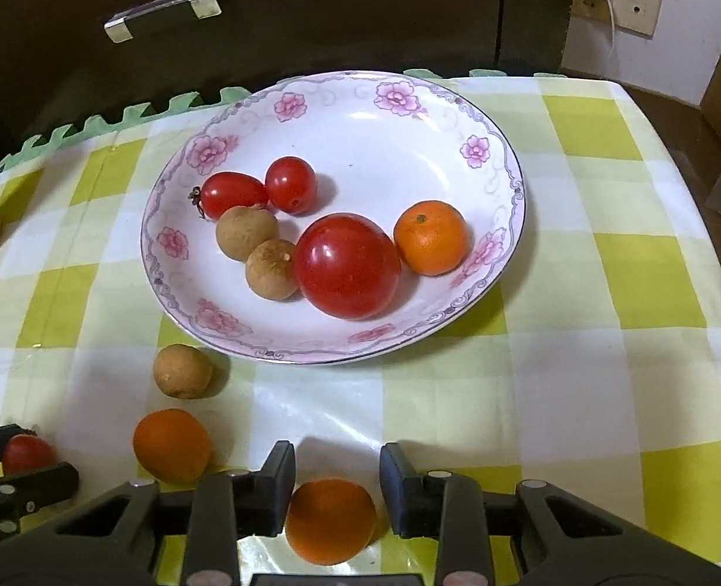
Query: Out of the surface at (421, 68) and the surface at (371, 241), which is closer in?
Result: the surface at (371, 241)
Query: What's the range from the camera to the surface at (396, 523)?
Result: Around 10.0 cm.
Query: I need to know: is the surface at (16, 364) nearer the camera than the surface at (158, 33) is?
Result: Yes.
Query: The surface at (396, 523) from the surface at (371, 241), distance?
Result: Just about 10.2 cm.
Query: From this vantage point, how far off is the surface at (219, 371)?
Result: I'd say 19.3 cm.
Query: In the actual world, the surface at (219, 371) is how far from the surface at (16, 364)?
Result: Approximately 14.7 cm.
